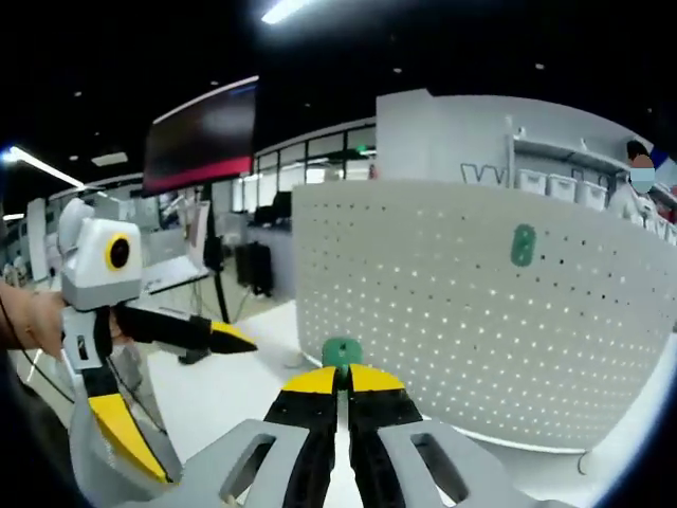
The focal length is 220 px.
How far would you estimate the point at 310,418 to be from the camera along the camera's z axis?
61 mm

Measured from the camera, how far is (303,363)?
0.461 m

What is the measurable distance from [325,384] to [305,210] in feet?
1.098

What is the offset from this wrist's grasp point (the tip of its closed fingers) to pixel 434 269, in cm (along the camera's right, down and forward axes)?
(10.0, -4.7, 13.0)

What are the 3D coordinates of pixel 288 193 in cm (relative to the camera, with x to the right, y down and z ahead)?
(-74.4, -94.5, 291.3)

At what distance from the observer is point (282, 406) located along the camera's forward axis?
0.217ft

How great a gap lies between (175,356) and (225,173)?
0.541m

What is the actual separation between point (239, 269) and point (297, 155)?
10.390 feet

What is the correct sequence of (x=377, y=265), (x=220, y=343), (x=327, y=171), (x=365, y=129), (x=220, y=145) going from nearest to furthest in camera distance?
(x=220, y=343)
(x=377, y=265)
(x=220, y=145)
(x=365, y=129)
(x=327, y=171)

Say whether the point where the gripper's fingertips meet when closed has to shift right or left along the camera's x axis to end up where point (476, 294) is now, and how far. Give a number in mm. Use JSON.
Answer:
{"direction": "right", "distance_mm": 145}

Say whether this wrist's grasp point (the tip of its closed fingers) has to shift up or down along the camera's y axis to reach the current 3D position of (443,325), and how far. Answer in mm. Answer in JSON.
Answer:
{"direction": "down", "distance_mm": 26}

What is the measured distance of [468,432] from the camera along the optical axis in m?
0.250

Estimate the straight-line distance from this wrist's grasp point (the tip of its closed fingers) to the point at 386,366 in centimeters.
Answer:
24.7

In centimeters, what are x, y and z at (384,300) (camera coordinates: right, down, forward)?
(6.0, 5.4, 31.5)

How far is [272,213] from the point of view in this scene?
2.838 metres

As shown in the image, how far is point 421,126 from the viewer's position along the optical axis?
230.5 centimetres

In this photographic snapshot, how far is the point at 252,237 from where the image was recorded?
279.6 centimetres

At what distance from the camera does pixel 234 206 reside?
4.999 m

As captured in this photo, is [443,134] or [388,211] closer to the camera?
[388,211]

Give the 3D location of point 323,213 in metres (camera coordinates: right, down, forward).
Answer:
(-0.031, -0.079, 0.355)

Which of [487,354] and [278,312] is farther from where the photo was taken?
[278,312]

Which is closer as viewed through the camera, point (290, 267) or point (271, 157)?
point (290, 267)

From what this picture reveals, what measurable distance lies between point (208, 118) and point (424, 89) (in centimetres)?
278.1

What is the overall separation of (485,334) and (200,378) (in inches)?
20.84

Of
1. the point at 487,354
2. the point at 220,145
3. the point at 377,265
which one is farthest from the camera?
the point at 220,145

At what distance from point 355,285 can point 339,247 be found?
0.212ft

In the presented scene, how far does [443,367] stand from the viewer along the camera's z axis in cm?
27.0
